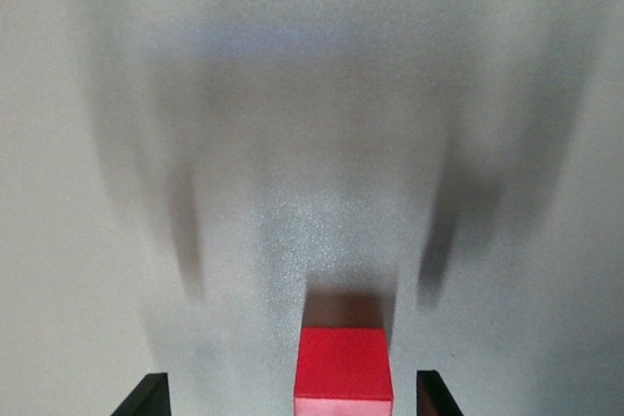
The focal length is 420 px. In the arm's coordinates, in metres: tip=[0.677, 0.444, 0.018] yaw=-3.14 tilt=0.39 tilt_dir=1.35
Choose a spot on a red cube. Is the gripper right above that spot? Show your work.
Red cube: at (343, 391)
Spot straight below the gripper: (293, 378)
Error right in the image ≈ 0.020 m
Error up in the image ≈ 0.008 m (measured in the arm's xy plane; from this camera angle, the point appears below the landing spot)
Image right, in the arm's axes = (cos(yaw), sin(yaw)) = (cos(-3.14), sin(-3.14)) = (-1.000, -0.002)
Image up, in the arm's axes = (-sin(yaw), cos(yaw)) = (0.002, -1.000)
Move = error right × image right + error up × image up = 0.020 × (-1.000, -0.002) + 0.008 × (0.002, -1.000) = (-0.020, -0.008) m
Target = tip + move = (0.677, 0.444) + (-0.020, -0.008) = (0.657, 0.436) m
Length of the move = √((-0.020)² + (-0.008)²) = 0.022 m
Lined up (within 0.02 m)? 0.022 ≥ 0.02, so no
